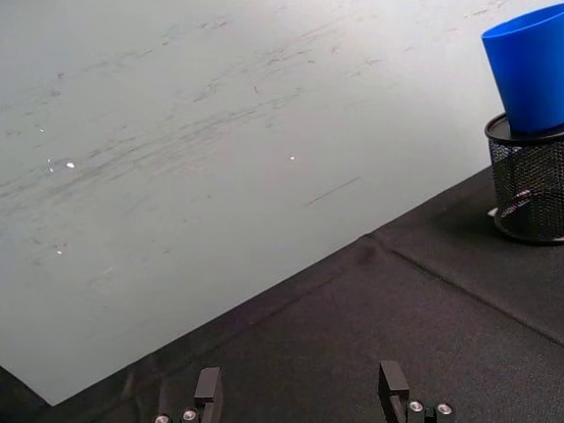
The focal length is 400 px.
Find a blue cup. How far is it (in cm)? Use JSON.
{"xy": [529, 49], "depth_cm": 28.8}
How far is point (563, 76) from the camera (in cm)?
29.6
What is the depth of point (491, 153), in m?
0.35
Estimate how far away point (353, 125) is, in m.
0.71
